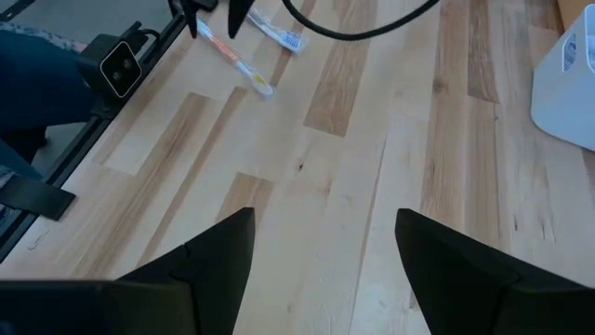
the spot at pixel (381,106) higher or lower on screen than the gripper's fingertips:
higher
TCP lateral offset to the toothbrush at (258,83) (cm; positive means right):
-5.5
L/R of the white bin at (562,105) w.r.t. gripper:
right
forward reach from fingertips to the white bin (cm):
22.8
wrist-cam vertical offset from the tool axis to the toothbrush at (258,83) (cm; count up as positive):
2.6
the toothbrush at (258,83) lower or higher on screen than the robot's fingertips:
higher
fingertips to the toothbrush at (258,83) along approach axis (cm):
26.4
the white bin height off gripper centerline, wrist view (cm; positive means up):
0.7
